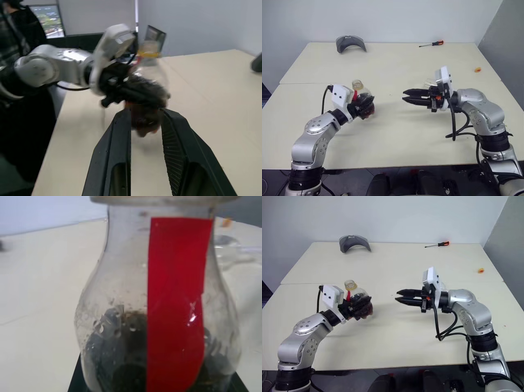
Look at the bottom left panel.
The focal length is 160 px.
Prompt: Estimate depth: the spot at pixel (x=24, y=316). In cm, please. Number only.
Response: 20.9

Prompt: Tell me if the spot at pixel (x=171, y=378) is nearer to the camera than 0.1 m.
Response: yes

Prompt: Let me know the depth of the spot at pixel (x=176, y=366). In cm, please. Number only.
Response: 6.1

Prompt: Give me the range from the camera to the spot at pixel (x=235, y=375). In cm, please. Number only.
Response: 6.7

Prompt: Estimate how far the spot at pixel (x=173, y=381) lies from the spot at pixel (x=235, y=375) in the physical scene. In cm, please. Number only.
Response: 3.3

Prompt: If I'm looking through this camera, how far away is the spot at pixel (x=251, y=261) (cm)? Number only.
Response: 34.8

